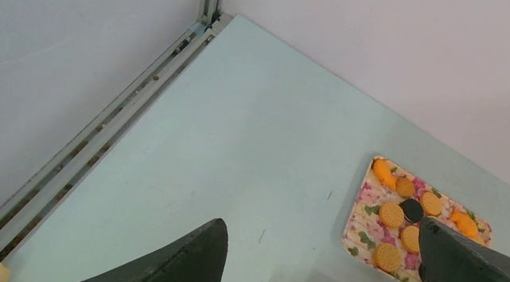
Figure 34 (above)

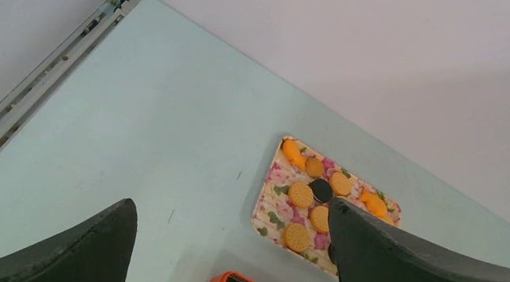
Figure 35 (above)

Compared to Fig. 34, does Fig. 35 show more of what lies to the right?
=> Yes.
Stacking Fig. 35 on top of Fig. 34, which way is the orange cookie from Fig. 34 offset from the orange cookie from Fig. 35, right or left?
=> Right.
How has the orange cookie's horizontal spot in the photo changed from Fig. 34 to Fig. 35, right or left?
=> Left.
